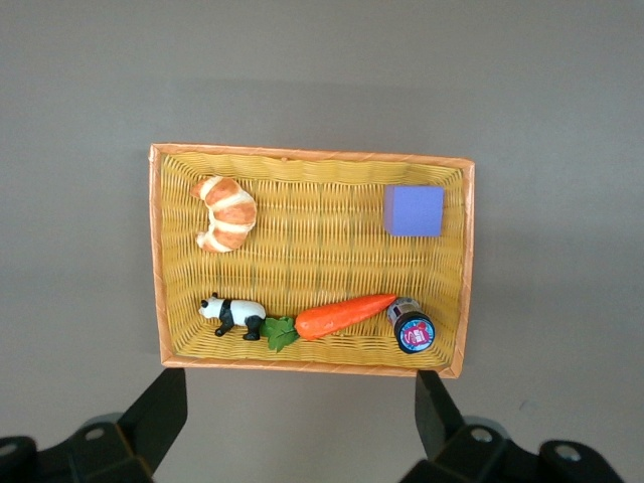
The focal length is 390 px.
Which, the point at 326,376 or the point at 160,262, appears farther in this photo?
the point at 326,376

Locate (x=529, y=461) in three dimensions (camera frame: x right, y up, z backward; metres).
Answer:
(0.053, -0.056, -0.101)

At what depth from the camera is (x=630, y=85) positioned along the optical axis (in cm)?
52.0

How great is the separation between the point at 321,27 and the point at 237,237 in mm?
294

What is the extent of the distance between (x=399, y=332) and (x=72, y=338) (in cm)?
46.8

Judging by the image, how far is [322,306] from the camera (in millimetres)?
540

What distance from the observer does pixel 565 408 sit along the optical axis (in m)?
0.591

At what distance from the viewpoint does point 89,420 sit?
1.914 ft

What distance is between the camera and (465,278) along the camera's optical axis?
1.595 ft

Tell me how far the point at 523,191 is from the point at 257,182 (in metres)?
0.369

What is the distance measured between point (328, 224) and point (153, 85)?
297 mm

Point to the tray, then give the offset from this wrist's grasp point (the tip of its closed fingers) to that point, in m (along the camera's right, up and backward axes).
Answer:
(303, 365), offset (-0.018, -0.092, -0.337)

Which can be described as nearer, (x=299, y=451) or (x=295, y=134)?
(x=295, y=134)

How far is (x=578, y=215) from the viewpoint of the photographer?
54.6 cm

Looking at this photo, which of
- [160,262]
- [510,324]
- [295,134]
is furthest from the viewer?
[510,324]

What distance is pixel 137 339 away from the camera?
0.565 m

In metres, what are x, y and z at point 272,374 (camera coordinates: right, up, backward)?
(-0.078, -0.191, -0.576)

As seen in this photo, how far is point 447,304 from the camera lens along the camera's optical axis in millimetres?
516
